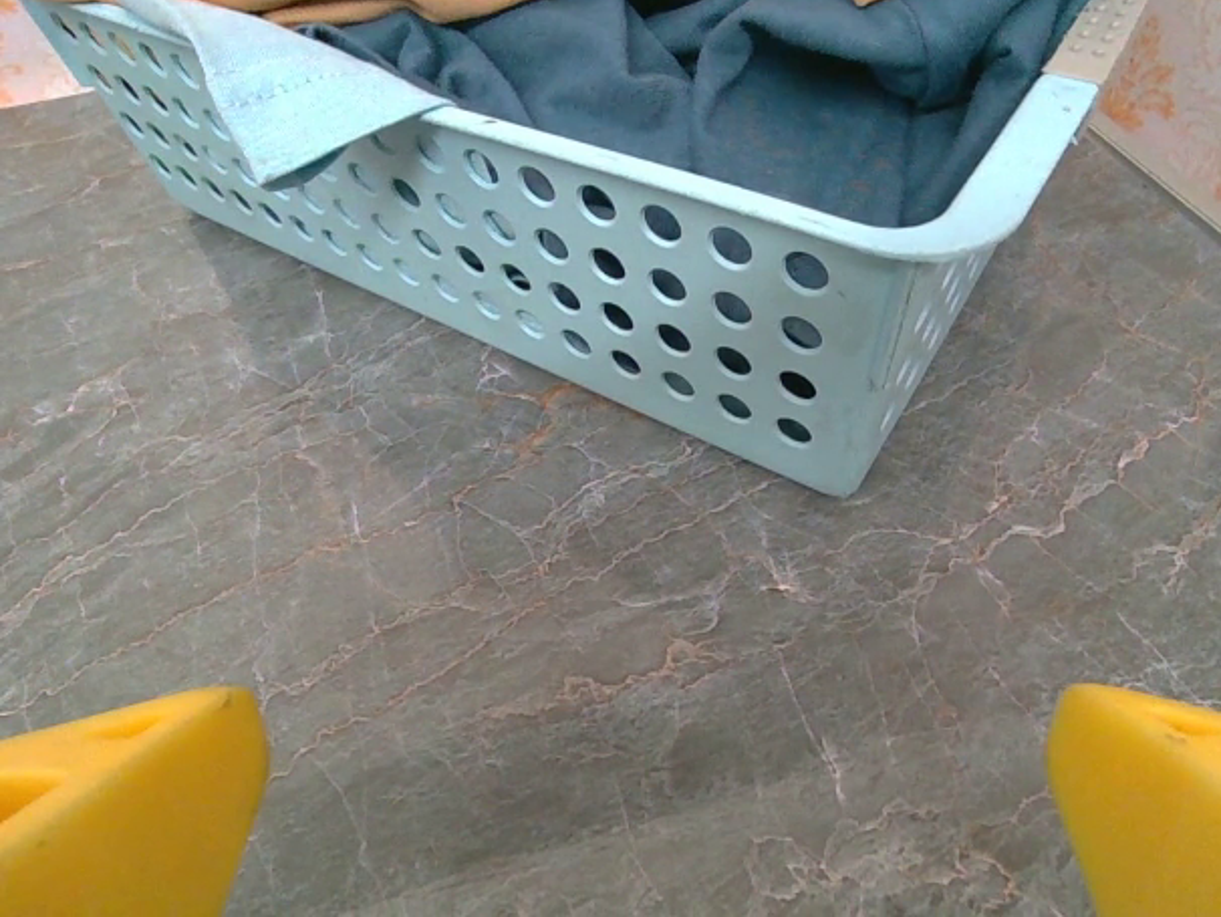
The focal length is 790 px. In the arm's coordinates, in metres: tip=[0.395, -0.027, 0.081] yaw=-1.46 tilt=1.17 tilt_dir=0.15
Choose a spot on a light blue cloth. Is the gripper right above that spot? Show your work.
Light blue cloth: pixel (273, 91)
Spot straight below the gripper: (689, 855)
Offset right in the picture: about -0.071 m
Offset up in the picture: about 0.113 m
Picture right, in the arm's axes = (cos(yaw), sin(yaw)) = (cos(-1.46), sin(-1.46)) = (0.111, -0.994)
Picture up, in the arm's axes = (-sin(yaw), cos(yaw)) = (0.994, 0.111)
Move = offset right * picture right + offset up * picture up = -0.071 * (0.111, -0.994) + 0.113 * (0.994, 0.111) = (0.104, 0.083) m
Goal = tip + move = (0.395, -0.027) + (0.104, 0.083) = (0.499, 0.056) m
Length of the move = sqrt(0.104^2 + 0.083^2) = 0.133 m
Lined up (within 0.02 m)? 0.133 >= 0.02, so no
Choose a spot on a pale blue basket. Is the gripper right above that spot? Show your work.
Pale blue basket: pixel (686, 323)
Spot straight below the gripper: (689, 855)
Offset right in the picture: about 0.005 m
Offset up in the picture: about 0.091 m
Picture right, in the arm's axes = (cos(yaw), sin(yaw)) = (cos(-1.46), sin(-1.46)) = (0.111, -0.994)
Picture up, in the arm's axes = (-sin(yaw), cos(yaw)) = (0.994, 0.111)
Move = offset right * picture right + offset up * picture up = 0.005 * (0.111, -0.994) + 0.091 * (0.994, 0.111) = (0.091, 0.005) m
Goal = tip + move = (0.395, -0.027) + (0.091, 0.005) = (0.486, -0.022) m
Length of the move = sqrt(0.091^2 + 0.005^2) = 0.091 m
Lined up (within 0.02 m)? 0.091 >= 0.02, so no
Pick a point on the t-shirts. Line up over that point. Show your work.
T-shirts: pixel (784, 59)
Spot straight below the gripper: (689, 855)
Offset right in the picture: about 0.030 m
Offset up in the picture: about 0.147 m
Picture right, in the arm's axes = (cos(yaw), sin(yaw)) = (cos(-1.46), sin(-1.46)) = (0.111, -0.994)
Picture up, in the arm's axes = (-sin(yaw), cos(yaw)) = (0.994, 0.111)
Move = offset right * picture right + offset up * picture up = 0.030 * (0.111, -0.994) + 0.147 * (0.994, 0.111) = (0.149, -0.014) m
Goal = tip + move = (0.395, -0.027) + (0.149, -0.014) = (0.544, -0.041) m
Length of the move = sqrt(0.149^2 + (-0.014)^2) = 0.150 m
Lined up to begin with (within 0.02 m)? 0.150 >= 0.02, so no
